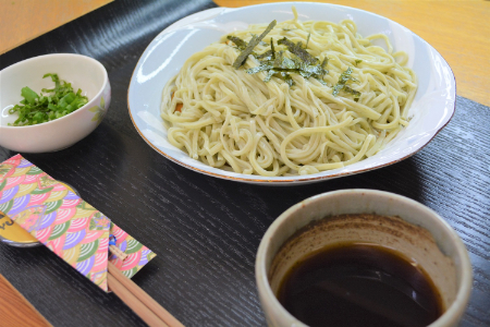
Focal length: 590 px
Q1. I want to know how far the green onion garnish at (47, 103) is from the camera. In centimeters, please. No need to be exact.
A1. 40 centimeters

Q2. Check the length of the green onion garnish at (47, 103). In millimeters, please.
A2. 50 millimeters

